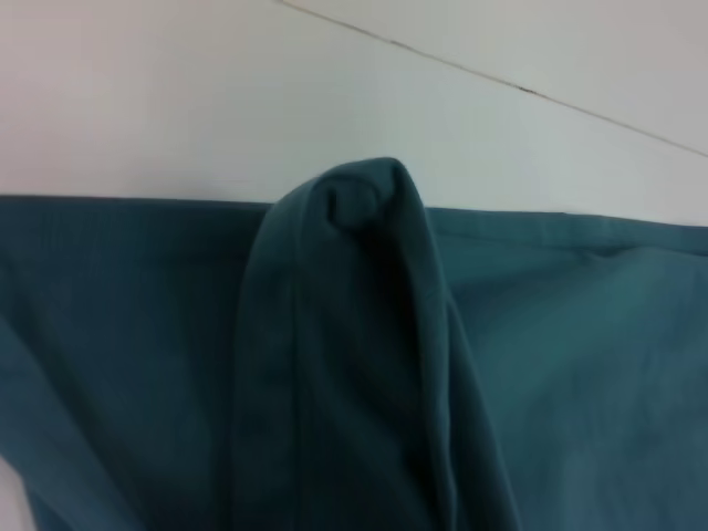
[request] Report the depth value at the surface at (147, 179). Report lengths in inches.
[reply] 9.6 inches.
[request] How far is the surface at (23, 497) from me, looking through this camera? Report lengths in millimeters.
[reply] 193 millimeters.
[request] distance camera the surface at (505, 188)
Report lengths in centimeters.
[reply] 37.5 centimeters.
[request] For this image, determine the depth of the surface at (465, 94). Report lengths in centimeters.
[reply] 38.9 centimeters.
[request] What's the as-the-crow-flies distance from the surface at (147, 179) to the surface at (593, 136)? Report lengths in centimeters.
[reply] 33.0 centimeters.
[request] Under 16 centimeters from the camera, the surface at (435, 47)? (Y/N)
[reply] N.
